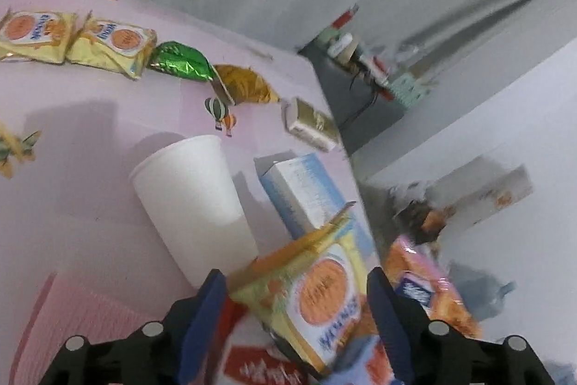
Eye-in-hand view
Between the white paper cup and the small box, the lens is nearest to the white paper cup.
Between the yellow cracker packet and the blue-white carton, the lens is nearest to the yellow cracker packet.
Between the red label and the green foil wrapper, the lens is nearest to the red label.
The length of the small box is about 99 mm.
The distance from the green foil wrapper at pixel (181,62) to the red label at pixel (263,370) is 302 mm.
